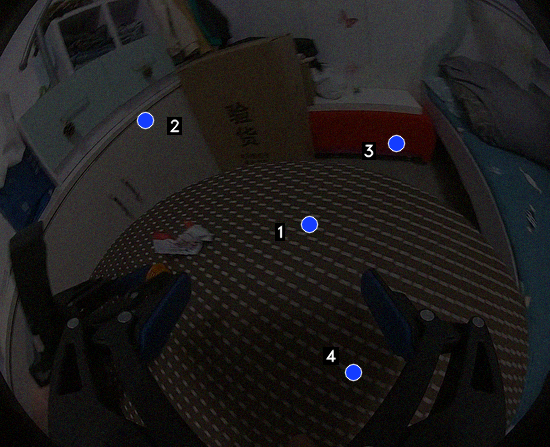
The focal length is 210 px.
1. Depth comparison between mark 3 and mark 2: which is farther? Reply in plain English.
Comparing mark 3 with mark 2, the object at greater depth is mark 3.
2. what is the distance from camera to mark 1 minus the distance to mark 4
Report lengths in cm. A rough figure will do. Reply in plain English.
From the viewpoint, mark 1 is farther than mark 4 by approximately 9cm.
